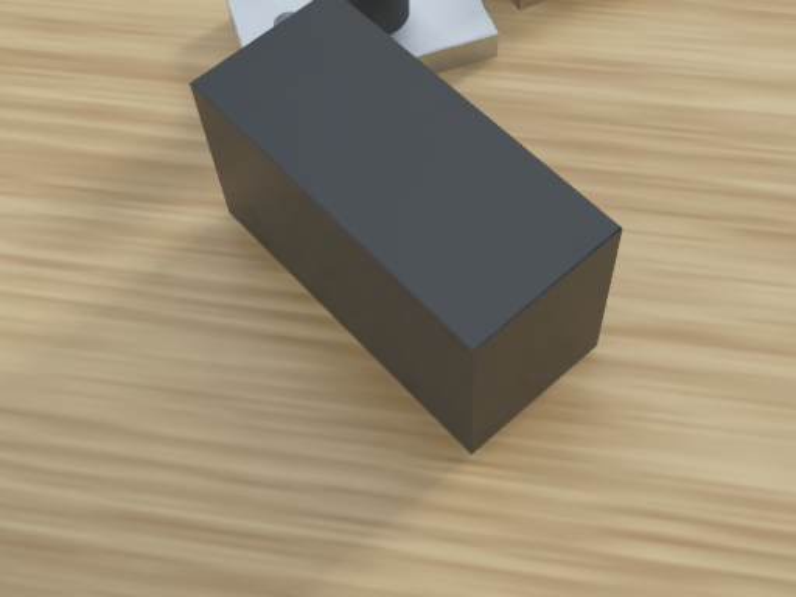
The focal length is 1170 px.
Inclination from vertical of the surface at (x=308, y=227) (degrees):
0 degrees
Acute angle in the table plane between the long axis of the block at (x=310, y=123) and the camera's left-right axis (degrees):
48 degrees
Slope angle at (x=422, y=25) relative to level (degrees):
0 degrees
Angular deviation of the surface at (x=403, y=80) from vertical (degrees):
90 degrees
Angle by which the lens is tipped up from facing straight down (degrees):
30 degrees
